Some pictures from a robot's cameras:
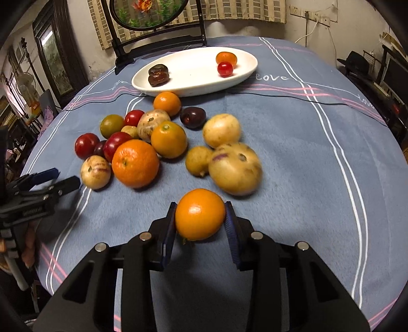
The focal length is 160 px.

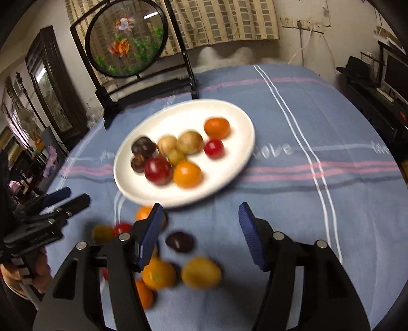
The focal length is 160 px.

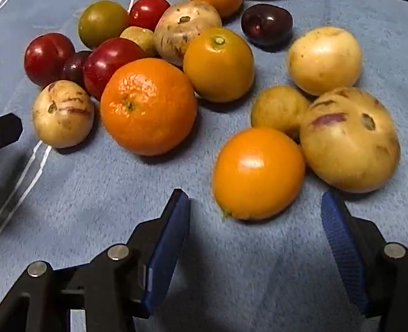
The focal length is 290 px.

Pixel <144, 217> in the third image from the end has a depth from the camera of 13.2 centimetres.
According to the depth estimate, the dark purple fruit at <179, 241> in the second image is 15.8 centimetres from the camera.
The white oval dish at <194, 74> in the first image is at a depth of 28.5 centimetres.
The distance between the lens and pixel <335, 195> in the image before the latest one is 14.7 centimetres.
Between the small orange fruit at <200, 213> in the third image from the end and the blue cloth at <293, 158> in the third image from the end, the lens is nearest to the small orange fruit.
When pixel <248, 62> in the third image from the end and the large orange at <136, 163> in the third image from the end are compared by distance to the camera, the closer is the large orange at <136, 163> in the third image from the end.
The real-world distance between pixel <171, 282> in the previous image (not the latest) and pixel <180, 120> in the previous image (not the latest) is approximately 30.6 centimetres.
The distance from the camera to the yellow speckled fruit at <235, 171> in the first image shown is 11.1 centimetres.
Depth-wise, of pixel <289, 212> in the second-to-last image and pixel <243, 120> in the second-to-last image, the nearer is pixel <289, 212> in the second-to-last image.
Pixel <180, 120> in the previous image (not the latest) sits 33.7 centimetres from the camera.
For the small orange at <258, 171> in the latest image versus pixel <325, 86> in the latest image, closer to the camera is the small orange at <258, 171> in the latest image.
